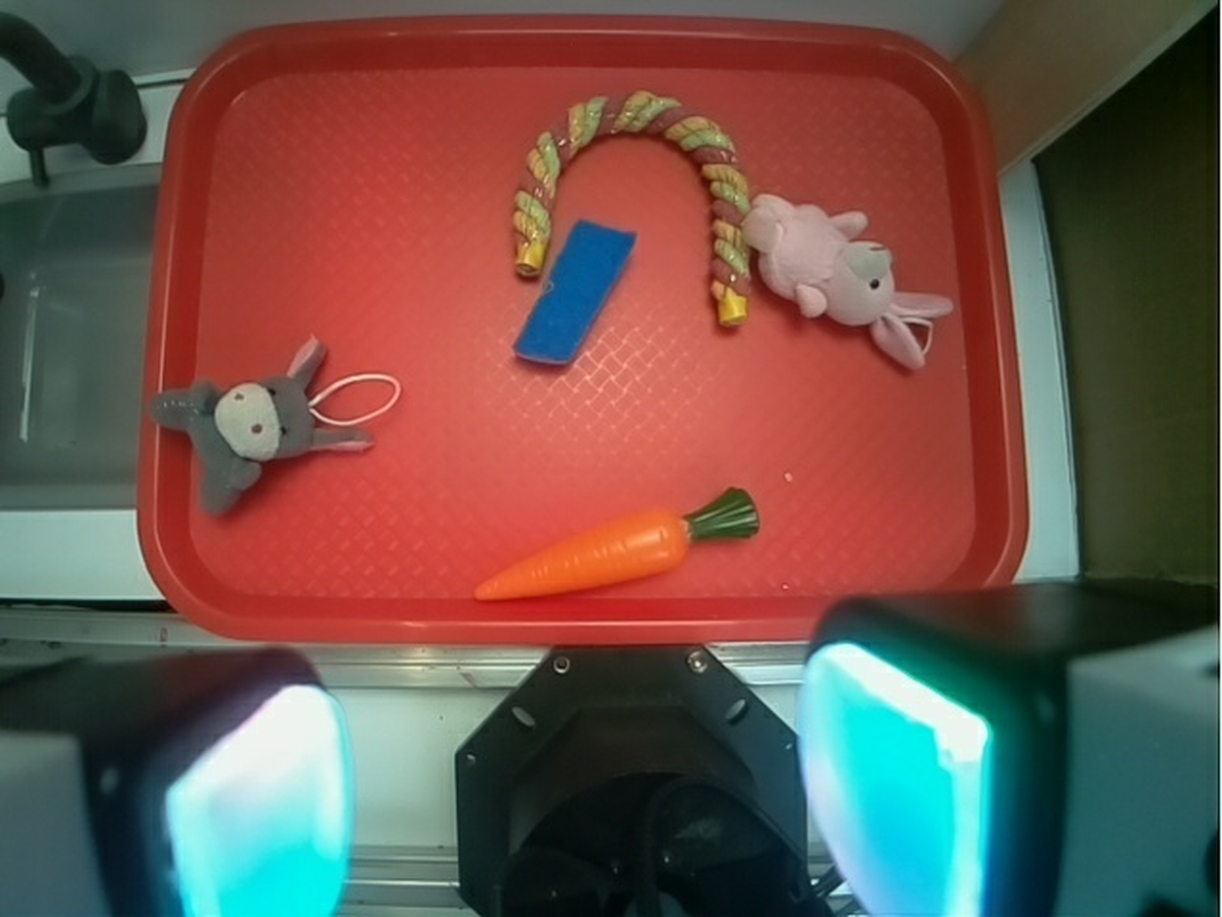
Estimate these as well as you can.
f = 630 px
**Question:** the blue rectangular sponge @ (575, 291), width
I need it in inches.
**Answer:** roughly 1.1 in

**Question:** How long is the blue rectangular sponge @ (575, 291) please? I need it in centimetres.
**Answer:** Estimated 6.9 cm.

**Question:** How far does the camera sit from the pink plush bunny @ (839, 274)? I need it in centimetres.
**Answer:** The pink plush bunny @ (839, 274) sits about 27.2 cm away.

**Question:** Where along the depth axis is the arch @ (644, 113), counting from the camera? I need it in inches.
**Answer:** The arch @ (644, 113) sits about 11.7 in away.

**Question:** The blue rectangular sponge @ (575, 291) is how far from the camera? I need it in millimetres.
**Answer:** Maybe 278 mm.

